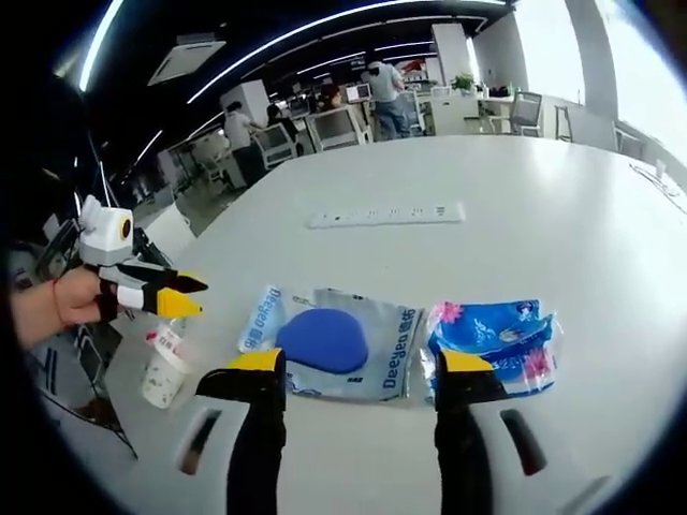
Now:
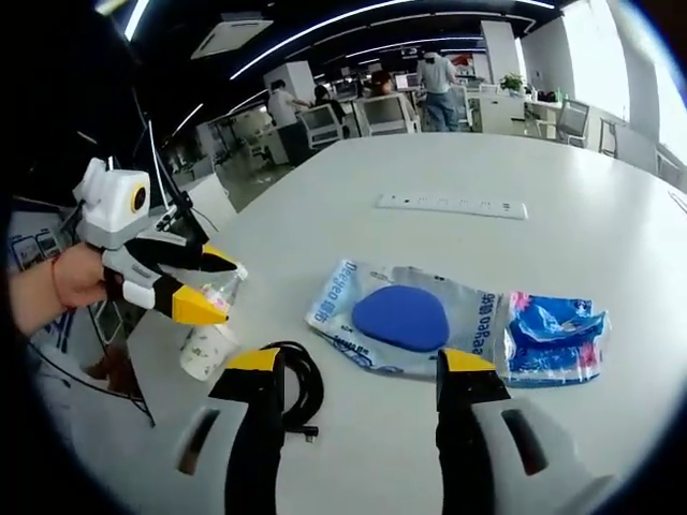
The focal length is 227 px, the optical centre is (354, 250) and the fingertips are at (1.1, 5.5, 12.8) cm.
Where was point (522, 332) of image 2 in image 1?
[446, 348]
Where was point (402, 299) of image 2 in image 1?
[322, 322]
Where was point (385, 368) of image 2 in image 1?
[306, 391]
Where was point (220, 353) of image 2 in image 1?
[172, 382]
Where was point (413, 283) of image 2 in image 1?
[333, 305]
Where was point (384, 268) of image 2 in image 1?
[306, 292]
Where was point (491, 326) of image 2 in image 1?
[407, 345]
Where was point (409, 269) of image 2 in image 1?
[328, 291]
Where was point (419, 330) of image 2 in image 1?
[337, 352]
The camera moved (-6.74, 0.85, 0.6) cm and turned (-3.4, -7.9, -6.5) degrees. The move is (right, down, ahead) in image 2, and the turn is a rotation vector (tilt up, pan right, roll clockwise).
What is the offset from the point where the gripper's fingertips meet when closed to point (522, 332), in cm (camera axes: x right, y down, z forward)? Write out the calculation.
Same point in image 1: (446, 348)
Lens distortion: too large to triangulate
Estimated depth ~ 16.1 cm
Right of the camera ~ 15.8 cm
Down from the camera ~ 7.8 cm
From the fingertips = (right, down, depth) - fingertips = (15.8, 7.8, 16.1) - (1.1, 5.5, 12.8) = (14.7, 2.3, 3.3) cm
Between the fingers? no
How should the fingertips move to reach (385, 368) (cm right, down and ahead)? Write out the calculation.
Same point in image 1: (306, 391)
Lens distortion: too large to triangulate
Estimated depth ~ 19.9 cm
Right of the camera ~ 3.0 cm
Down from the camera ~ 11.6 cm
From the fingertips = (right, down, depth) - fingertips = (3.0, 11.6, 19.9) - (1.1, 5.5, 12.8) = (1.9, 6.1, 7.1) cm
Between the fingers? no
